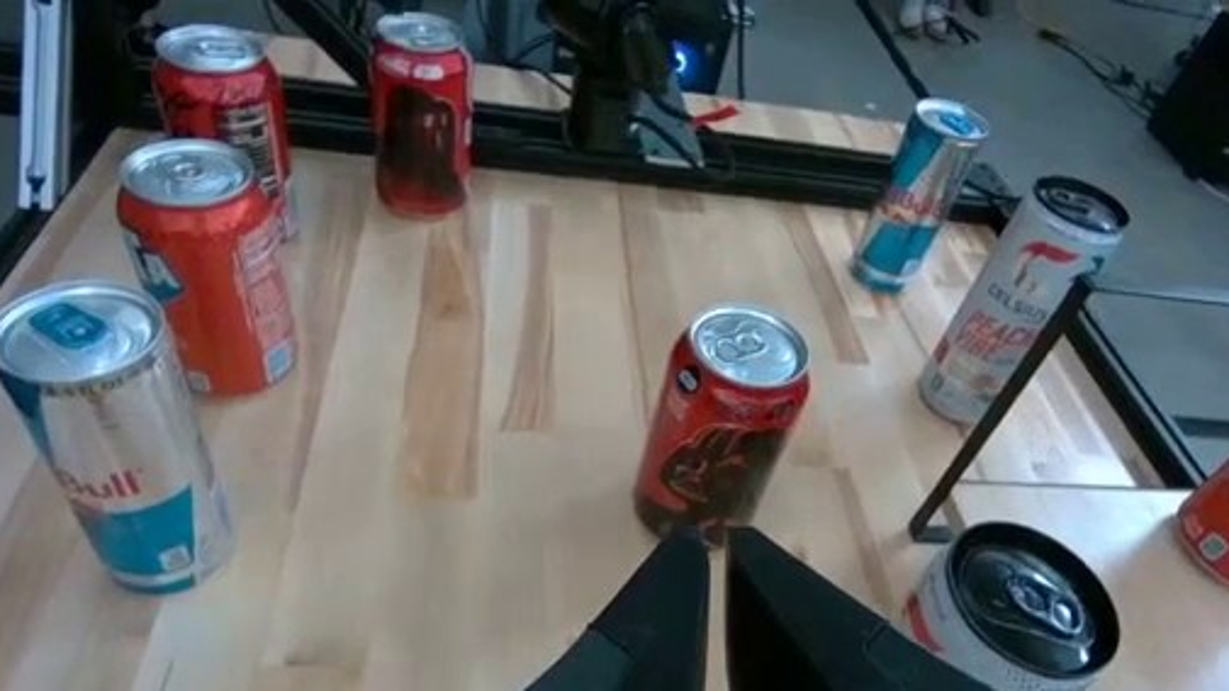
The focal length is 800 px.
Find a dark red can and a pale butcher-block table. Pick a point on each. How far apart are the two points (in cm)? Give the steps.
Dark red can: pixel (719, 451), depth ~ 35.4 cm
Pale butcher-block table: pixel (466, 439), depth ~ 44.0 cm
Difference across the image ~ 13.3 cm
Depth difference = 44.0 - 35.4 = 8.6 cm
Distance = sqrt(difference across the image**2 + depth difference**2) = sqrt(13.3**2 + 8.6**2) = 15.8 cm
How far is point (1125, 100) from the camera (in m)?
3.352
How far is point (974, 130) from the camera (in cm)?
53.1
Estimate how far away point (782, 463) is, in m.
0.472
